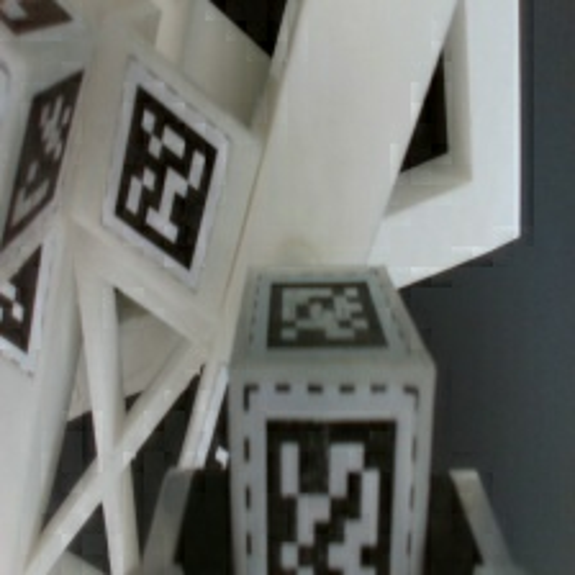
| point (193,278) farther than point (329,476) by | 46 millimeters. |
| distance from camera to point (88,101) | 99 millimeters. |
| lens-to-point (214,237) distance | 106 millimeters. |
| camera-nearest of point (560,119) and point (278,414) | Point (278,414). |
